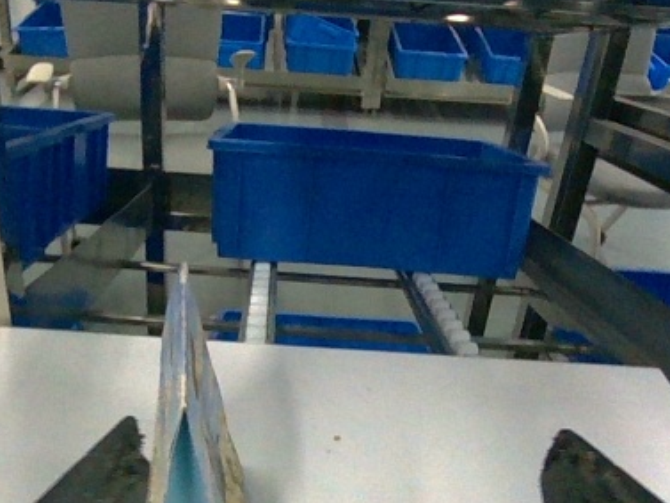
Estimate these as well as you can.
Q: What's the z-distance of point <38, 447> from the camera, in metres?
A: 0.467 metres
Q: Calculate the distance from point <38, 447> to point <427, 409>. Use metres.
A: 0.282 metres
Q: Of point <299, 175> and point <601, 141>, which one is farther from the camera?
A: point <601, 141>
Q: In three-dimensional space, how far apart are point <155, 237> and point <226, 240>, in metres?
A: 0.329 metres
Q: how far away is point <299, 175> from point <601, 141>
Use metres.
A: 0.511 metres
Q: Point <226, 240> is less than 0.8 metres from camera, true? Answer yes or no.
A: no
